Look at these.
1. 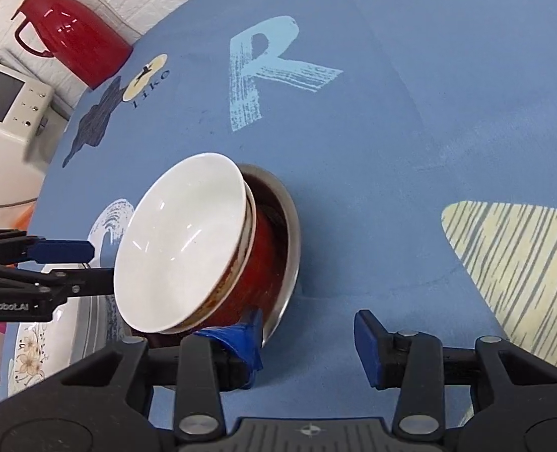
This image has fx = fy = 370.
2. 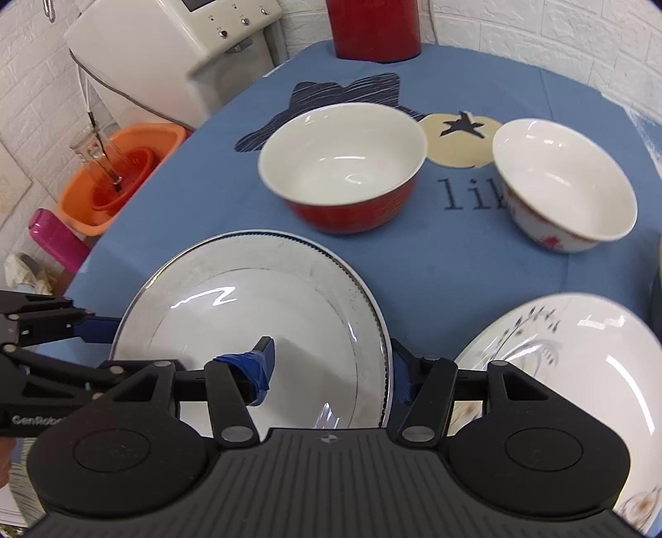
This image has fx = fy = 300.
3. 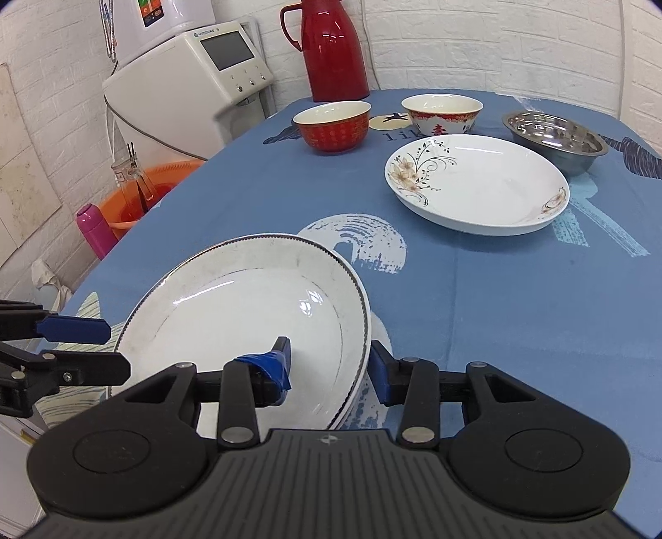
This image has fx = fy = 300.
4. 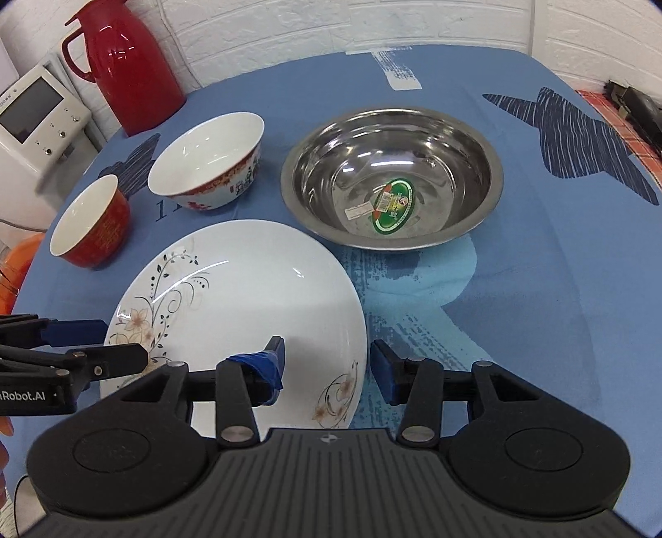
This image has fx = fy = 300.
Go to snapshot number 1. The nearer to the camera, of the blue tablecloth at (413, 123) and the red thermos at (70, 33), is the blue tablecloth.
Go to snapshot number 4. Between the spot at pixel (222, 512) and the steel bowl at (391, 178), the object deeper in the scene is the steel bowl at (391, 178).
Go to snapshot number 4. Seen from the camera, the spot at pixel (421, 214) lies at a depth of 0.217 m.
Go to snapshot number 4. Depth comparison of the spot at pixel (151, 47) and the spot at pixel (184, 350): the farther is the spot at pixel (151, 47).
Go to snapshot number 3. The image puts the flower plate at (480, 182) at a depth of 0.286 m.
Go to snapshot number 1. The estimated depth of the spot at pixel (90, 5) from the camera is 0.703 m.
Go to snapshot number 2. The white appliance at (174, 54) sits 0.356 m from the camera.
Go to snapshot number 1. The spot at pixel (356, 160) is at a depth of 0.255 m.
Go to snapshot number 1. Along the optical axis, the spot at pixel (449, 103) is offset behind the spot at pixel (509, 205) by 0.051 m.
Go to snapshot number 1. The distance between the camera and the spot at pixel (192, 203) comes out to 0.219 m.
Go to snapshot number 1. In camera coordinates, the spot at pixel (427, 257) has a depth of 0.197 m.
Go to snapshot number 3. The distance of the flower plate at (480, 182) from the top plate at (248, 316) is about 0.259 m.
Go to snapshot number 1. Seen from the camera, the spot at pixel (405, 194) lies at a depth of 0.222 m.
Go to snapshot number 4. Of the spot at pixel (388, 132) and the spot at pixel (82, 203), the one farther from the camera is the spot at pixel (82, 203).
